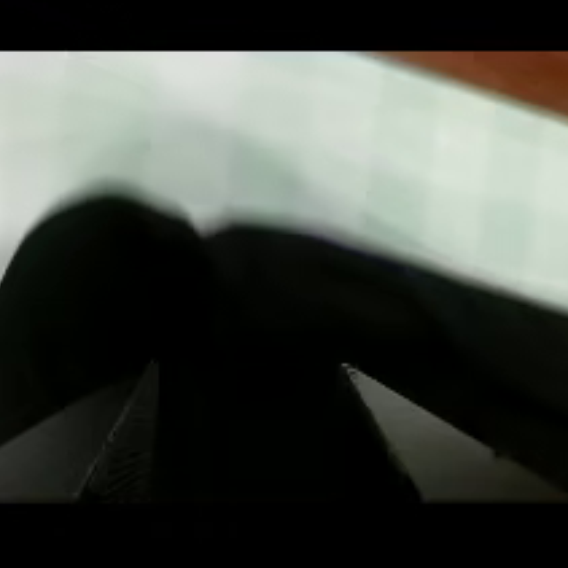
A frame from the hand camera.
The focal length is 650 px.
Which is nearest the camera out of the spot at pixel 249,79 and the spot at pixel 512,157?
spot at pixel 249,79

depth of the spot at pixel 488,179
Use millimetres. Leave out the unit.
368

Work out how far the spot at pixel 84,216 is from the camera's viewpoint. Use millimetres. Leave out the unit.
271

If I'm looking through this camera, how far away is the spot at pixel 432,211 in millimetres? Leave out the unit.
352

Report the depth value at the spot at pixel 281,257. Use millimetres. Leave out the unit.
313

